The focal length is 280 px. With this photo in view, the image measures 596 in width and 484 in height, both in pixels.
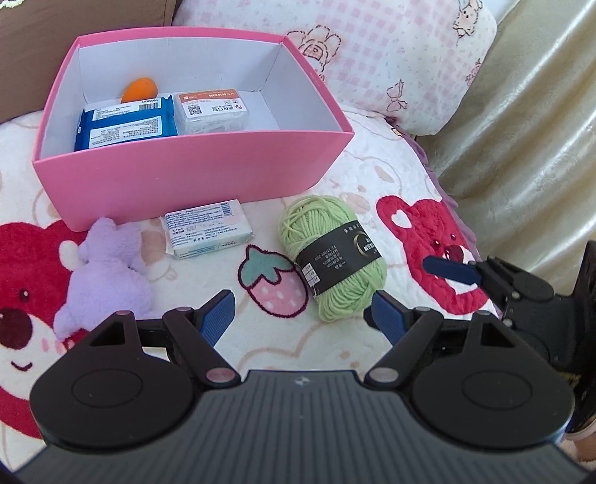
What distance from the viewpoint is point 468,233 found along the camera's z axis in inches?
17.45

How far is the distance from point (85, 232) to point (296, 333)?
0.754 feet

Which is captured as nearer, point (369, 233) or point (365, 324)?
point (365, 324)

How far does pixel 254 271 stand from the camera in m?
0.269

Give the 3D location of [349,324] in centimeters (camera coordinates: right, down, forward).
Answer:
(5.1, 9.9, 27.5)

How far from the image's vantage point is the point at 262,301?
0.840 feet

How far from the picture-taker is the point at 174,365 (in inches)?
2.37

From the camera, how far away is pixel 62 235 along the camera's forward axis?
196 millimetres

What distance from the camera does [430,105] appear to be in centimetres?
51.7

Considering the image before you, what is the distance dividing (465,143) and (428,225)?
46.4cm

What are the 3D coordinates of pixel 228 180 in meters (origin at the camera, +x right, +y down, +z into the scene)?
(-0.066, -0.045, 0.247)

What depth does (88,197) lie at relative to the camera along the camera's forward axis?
0.572 feet

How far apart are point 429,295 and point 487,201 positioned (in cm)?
47.2

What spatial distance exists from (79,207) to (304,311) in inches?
9.08

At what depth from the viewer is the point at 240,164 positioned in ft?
0.757

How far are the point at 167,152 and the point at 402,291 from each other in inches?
11.74

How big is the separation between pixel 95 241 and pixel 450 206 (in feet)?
1.760

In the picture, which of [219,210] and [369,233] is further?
[369,233]

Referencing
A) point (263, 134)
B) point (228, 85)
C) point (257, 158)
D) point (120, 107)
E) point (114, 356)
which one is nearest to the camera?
point (114, 356)

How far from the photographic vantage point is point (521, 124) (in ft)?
1.759

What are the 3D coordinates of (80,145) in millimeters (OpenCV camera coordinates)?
(-244, -93, 227)

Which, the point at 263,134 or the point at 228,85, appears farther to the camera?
the point at 228,85

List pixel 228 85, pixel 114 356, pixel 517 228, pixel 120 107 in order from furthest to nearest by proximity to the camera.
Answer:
1. pixel 517 228
2. pixel 228 85
3. pixel 120 107
4. pixel 114 356
